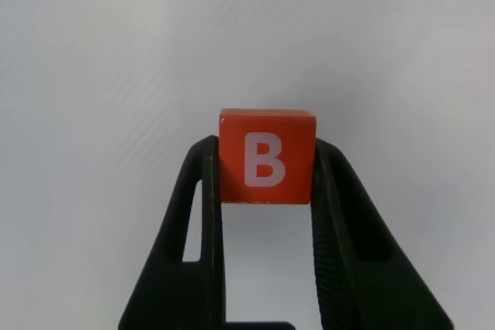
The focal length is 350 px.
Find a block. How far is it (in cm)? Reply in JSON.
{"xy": [266, 136], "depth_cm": 11.0}
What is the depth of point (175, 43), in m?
0.184
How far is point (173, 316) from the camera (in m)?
0.068
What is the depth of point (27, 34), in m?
0.180
